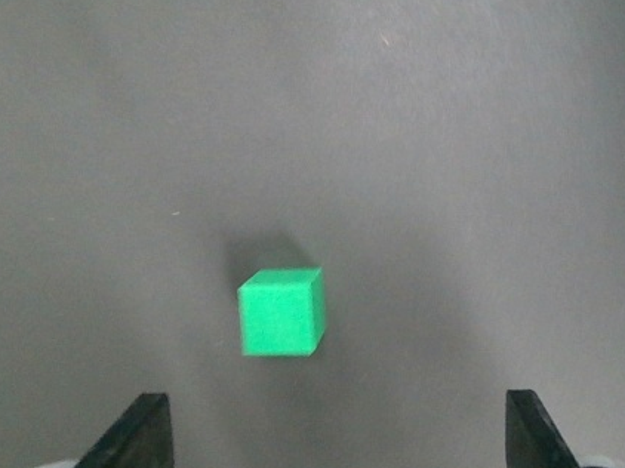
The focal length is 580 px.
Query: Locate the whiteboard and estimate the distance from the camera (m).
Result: Not in frame.
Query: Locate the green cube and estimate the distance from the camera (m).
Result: column 283, row 311, 0.285 m
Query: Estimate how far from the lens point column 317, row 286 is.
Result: Around 0.299 m.
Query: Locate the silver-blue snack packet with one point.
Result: Not visible.
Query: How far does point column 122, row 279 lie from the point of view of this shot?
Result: Around 0.329 m.
